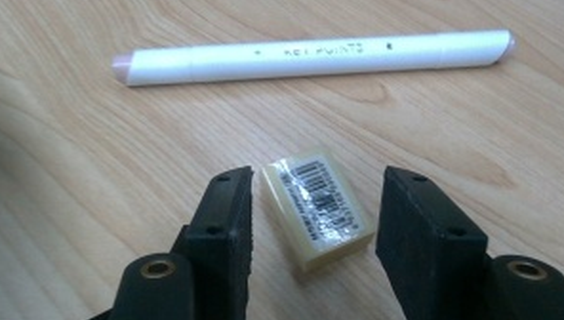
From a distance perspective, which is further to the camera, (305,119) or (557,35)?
(557,35)

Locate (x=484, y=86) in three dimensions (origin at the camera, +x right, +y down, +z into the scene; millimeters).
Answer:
(76, -27, 158)

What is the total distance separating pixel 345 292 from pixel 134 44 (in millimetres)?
126

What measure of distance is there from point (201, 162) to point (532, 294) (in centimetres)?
10.3

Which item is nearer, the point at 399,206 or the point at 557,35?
the point at 399,206

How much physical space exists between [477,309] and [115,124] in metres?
0.127

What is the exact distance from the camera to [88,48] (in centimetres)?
16.7

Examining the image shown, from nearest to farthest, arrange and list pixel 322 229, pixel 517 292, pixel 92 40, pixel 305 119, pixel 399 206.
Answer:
pixel 517 292
pixel 399 206
pixel 322 229
pixel 305 119
pixel 92 40

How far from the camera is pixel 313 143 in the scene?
14.4 centimetres

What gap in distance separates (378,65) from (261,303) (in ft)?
0.310

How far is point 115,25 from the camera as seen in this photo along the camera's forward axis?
17.4 cm

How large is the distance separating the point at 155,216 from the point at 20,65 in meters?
0.090

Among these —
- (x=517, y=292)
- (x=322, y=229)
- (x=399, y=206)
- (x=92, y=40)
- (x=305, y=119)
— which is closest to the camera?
(x=517, y=292)

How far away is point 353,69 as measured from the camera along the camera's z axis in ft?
0.508

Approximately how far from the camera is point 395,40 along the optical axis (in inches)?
6.04

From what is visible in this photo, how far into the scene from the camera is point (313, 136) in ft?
0.477

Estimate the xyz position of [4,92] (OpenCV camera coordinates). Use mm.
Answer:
(-104, -25, 155)

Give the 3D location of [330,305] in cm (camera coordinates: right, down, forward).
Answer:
(1.4, 4.1, 11.5)

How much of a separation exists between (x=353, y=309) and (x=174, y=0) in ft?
0.481

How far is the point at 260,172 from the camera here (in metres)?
0.138

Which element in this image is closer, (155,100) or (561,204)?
(561,204)

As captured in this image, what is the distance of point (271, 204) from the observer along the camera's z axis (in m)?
0.126

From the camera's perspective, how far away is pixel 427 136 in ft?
0.478
